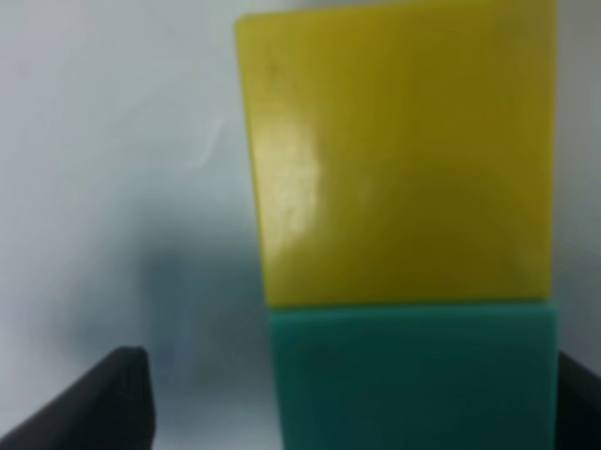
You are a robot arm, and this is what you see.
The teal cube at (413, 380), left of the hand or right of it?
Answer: Right.
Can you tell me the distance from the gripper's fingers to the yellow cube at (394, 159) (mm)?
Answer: 55 mm.
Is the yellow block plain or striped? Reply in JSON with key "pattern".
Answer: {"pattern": "plain"}
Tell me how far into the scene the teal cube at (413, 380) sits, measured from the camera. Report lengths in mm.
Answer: 89 mm.
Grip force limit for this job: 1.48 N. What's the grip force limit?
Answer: 1.48 N
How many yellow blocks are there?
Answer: One yellow block
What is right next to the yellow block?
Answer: A teal block is right next to the yellow block.
